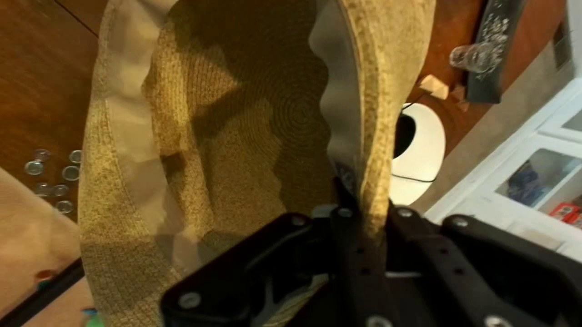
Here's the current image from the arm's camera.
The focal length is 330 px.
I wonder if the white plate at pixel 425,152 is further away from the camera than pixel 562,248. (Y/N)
N
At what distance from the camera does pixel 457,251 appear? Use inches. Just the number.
4
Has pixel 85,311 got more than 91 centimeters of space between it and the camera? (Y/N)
N
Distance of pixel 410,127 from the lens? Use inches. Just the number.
26
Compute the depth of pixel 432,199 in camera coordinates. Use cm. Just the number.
199
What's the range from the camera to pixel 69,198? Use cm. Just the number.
47
